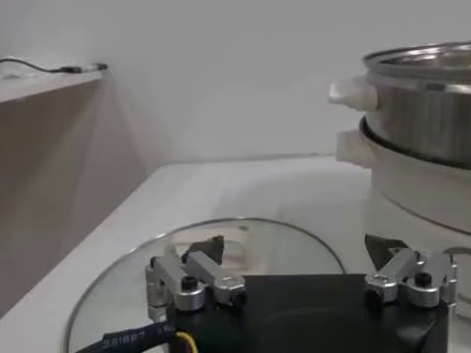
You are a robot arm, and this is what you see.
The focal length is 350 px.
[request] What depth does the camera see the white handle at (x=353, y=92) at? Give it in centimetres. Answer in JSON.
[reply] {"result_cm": 33.4}
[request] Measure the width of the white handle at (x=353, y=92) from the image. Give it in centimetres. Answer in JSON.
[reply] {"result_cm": 4.5}
